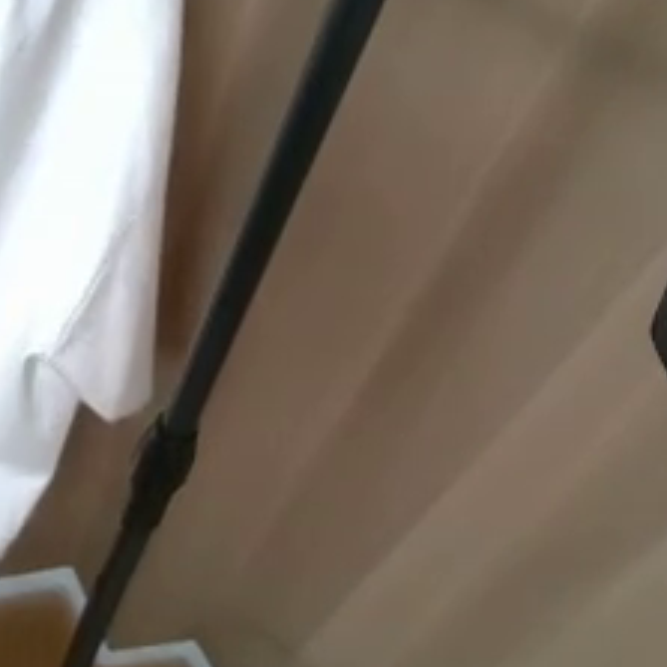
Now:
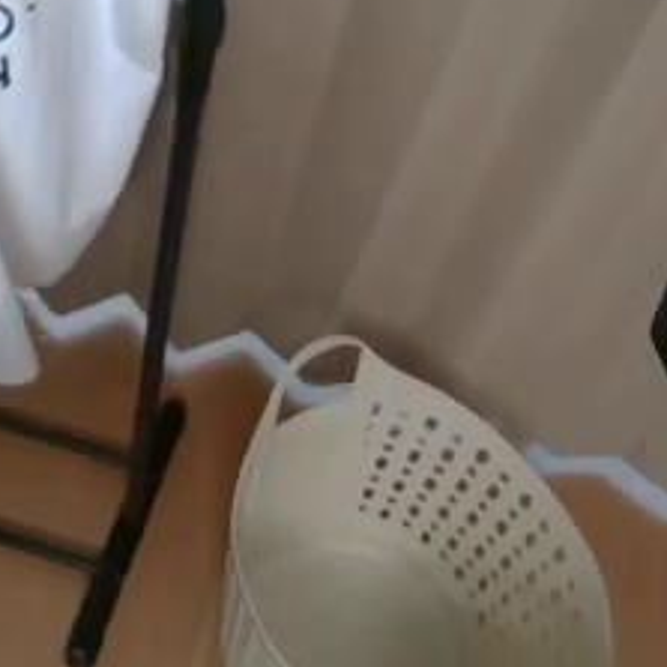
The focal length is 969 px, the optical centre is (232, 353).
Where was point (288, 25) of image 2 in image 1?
[302, 386]
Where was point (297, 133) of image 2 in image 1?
[288, 484]
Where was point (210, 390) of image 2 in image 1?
out of view
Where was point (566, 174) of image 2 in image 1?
[568, 618]
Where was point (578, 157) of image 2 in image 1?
[585, 605]
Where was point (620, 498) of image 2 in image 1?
out of view
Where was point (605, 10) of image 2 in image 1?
[644, 482]
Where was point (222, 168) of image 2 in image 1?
[203, 490]
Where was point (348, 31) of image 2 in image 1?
[363, 412]
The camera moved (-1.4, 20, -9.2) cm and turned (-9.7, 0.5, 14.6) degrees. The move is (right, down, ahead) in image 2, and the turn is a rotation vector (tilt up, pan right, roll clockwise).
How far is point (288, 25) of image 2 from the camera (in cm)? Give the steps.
Match in image 1: (302, 386)
Lens distortion: small
Corrected for the turn = (302, 386) rotated by (9.7, -0.5, -14.6) degrees = (279, 205)
Disparity in y = 205 − 25 = 180 px
Pixels from centre = 205 − 353 = -148 px
Depth = (focal length × move down − pixels from centre × move ahead) / disparity = (969 × 20 − (-148) × (-9.2)) / 180 = (19380 − 1361.6) / 180 = 18018.4 / 180 = 100.1 cm
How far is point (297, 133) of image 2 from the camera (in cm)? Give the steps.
Match in image 1: (288, 484)
Lens distortion: small
Corrected for the turn = (288, 484) rotated by (9.7, -0.5, -14.6) degrees = (289, 304)
Disparity in y = 304 − 133 = 171 px
Pixels from centre = 304 − 353 = -49 px
Depth = (focal length × move down − pixels from centre × move ahead) / disparity = (969 × 20 − (-49) × (-9.2)) / 171 = (19380 − 450.8) / 171 = 18929.2 / 171 = 110.7 cm
